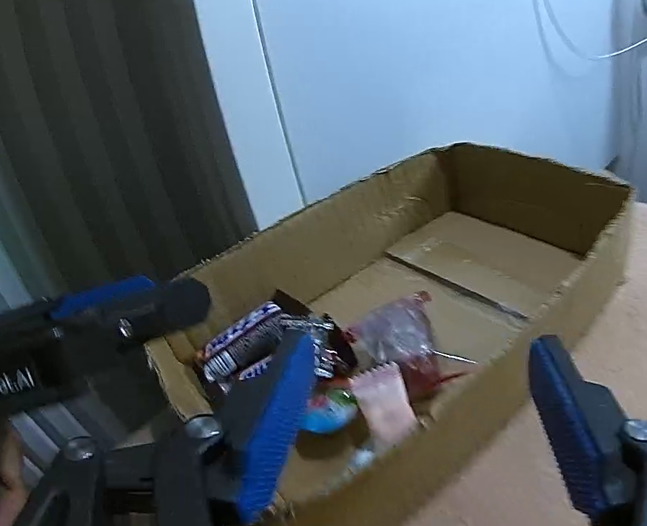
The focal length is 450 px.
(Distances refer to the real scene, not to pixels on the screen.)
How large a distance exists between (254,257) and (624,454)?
0.786ft

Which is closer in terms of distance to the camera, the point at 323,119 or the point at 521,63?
the point at 323,119

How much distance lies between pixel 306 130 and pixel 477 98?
0.19 meters

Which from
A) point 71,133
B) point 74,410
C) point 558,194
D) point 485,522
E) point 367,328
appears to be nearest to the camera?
point 485,522

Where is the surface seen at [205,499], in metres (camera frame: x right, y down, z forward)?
(-0.021, 0.038, 0.064)

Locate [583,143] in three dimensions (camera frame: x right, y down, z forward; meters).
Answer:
(0.373, -0.173, 0.547)

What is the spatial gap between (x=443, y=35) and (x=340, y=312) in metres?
0.24

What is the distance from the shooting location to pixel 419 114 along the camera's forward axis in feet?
1.11

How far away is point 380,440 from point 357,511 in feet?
0.15

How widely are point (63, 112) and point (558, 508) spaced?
400mm

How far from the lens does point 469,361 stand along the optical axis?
225 mm

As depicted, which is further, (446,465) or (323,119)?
(323,119)

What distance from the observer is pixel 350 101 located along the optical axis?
0.30 meters

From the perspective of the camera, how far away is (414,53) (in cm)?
31.7

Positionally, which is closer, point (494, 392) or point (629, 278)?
point (494, 392)

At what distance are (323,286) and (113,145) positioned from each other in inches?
8.09

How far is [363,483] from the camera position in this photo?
0.13m

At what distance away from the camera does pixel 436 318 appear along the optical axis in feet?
0.85

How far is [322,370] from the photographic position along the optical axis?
214 mm

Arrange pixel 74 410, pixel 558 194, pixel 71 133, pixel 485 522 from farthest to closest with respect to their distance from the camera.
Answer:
pixel 74 410, pixel 71 133, pixel 558 194, pixel 485 522

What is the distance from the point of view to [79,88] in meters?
0.29

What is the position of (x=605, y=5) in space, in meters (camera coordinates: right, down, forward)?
(0.405, -0.387, 0.482)

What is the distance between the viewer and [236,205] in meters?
0.29
